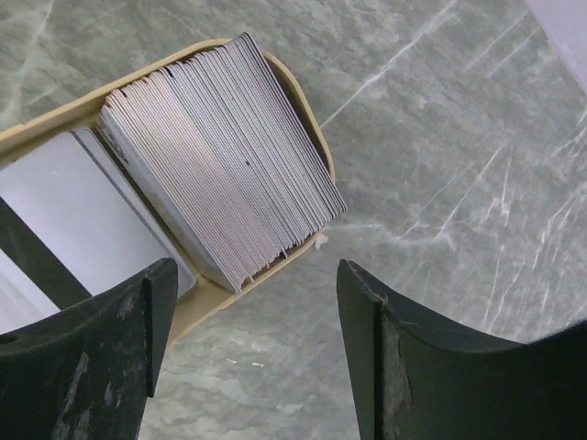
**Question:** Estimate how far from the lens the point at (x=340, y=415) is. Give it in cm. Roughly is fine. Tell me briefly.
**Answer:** From where the picture was taken, the point at (x=340, y=415) is about 26 cm away.

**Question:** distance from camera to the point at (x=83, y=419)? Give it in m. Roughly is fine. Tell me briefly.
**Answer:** Along the camera's viewing axis, the point at (x=83, y=419) is 0.07 m out.

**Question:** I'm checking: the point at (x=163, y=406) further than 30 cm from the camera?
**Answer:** no

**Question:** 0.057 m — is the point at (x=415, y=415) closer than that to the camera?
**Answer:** no

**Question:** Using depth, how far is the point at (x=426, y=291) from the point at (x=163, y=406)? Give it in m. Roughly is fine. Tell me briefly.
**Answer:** As the crow flies, the point at (x=426, y=291) to the point at (x=163, y=406) is 0.19 m.

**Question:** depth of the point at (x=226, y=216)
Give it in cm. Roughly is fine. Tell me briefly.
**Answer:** Seen from the camera, the point at (x=226, y=216) lies at a depth of 15 cm.

